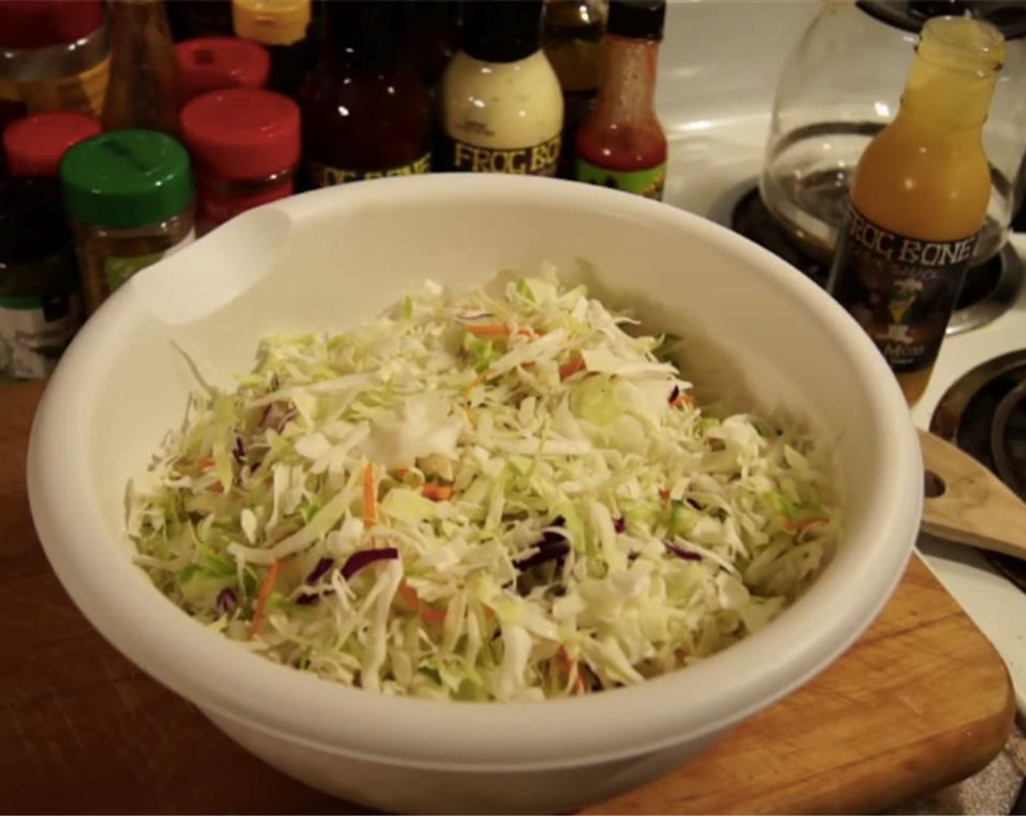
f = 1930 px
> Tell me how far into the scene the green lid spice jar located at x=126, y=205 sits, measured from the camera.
0.745 m
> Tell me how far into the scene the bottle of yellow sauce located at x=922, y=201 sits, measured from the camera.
0.769 m
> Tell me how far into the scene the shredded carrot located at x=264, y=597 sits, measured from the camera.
0.636 m
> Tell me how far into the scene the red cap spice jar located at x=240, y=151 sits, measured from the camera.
0.774 m
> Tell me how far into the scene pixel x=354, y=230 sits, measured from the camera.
0.738 m
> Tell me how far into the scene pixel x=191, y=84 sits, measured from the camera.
0.819 m
